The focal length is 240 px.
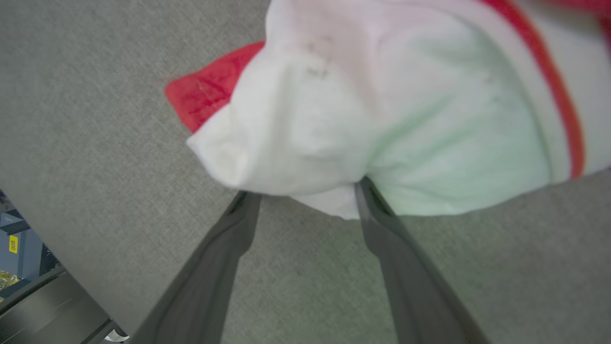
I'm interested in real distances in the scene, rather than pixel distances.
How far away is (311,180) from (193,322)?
0.05m

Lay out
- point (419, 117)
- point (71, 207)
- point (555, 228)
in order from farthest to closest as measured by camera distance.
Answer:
point (71, 207) > point (555, 228) > point (419, 117)

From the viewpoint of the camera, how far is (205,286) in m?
0.06

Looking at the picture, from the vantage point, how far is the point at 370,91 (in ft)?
0.21

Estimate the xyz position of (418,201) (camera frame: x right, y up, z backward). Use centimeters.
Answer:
(4.4, -1.2, -8.9)

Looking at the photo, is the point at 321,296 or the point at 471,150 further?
the point at 321,296

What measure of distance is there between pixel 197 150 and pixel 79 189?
0.10 meters

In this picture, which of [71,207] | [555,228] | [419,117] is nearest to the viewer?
[419,117]

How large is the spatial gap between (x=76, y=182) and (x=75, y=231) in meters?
0.03

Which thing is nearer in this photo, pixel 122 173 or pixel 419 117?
pixel 419 117

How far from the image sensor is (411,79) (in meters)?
0.06

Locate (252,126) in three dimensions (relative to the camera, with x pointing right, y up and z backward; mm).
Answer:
(-14, 12, -66)

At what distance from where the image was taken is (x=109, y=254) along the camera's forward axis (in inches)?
4.99

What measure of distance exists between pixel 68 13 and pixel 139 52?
4.3 centimetres

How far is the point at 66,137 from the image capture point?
0.11m

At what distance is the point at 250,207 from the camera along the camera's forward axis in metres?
0.09

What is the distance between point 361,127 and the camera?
6.3cm

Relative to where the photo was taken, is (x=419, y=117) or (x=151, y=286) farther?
(x=151, y=286)

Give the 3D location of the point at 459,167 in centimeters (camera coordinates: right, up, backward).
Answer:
(5.0, 0.0, -7.4)

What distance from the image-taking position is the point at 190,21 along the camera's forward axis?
97 mm

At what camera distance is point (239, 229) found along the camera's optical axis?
0.08 meters

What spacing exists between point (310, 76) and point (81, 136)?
0.12m

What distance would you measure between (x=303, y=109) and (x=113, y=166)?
0.11 meters
